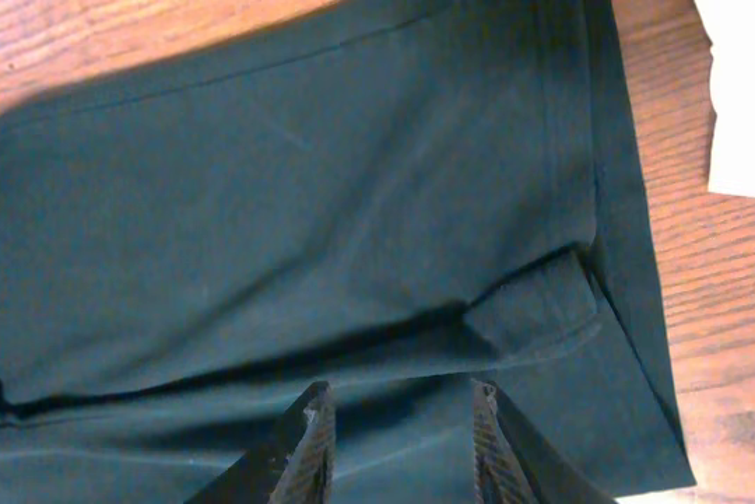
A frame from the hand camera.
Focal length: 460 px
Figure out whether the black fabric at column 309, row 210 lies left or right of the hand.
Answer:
left
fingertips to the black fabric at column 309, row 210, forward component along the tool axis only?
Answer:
147 mm
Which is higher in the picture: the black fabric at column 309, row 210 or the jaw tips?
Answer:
the black fabric at column 309, row 210
